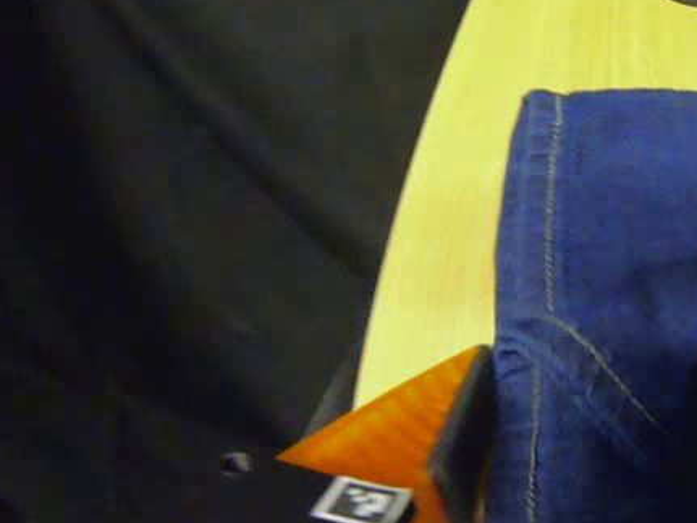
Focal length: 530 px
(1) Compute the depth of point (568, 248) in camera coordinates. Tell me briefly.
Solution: Estimated at 0.151 metres.
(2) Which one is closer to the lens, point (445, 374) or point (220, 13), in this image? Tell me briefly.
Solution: That's point (445, 374).
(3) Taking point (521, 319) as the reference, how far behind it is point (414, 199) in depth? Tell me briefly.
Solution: 0.059 metres, approximately.
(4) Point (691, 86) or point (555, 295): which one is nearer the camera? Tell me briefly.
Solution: Point (555, 295) is the nearer one.
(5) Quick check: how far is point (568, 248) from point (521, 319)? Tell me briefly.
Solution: Looks like 0.031 metres.
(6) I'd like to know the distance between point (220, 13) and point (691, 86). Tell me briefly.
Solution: 0.427 metres or so.
